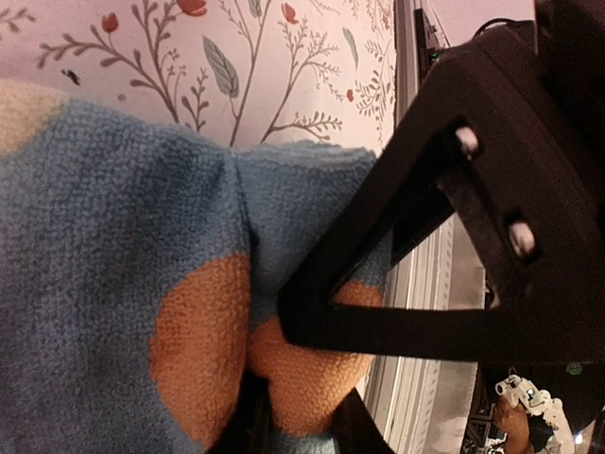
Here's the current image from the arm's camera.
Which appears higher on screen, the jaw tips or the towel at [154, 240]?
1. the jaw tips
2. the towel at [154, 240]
2
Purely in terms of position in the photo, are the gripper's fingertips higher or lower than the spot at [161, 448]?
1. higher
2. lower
1
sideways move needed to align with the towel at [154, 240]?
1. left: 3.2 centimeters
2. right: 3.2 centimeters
1
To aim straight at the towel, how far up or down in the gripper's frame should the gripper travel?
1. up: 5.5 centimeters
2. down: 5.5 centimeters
1
